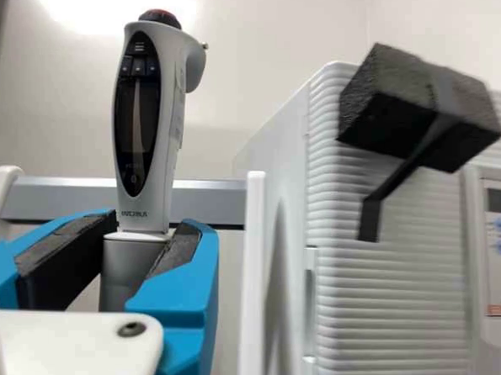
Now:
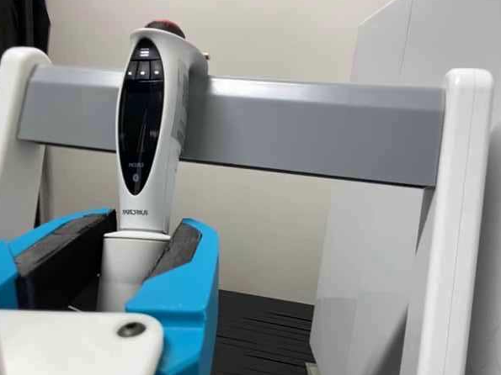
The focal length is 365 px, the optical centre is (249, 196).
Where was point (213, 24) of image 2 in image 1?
hidden
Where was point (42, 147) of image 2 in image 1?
[15, 226]
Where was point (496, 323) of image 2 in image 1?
[285, 296]
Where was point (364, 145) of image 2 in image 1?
[210, 207]
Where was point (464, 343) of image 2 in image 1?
[261, 298]
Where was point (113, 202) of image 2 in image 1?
hidden
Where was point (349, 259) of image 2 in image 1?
[234, 311]
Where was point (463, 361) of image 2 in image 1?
[261, 307]
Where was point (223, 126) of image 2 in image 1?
hidden
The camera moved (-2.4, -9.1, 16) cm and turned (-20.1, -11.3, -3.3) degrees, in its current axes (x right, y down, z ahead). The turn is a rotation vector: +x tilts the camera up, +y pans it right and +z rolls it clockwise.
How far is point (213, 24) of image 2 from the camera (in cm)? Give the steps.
Match in image 1: hidden, so can't triangulate
Depth by eye ≈ 84.3 cm
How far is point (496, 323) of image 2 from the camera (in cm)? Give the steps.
Match in image 1: (285, 296)
Lens distortion: too large to triangulate
Depth by eye ≈ 19.2 cm
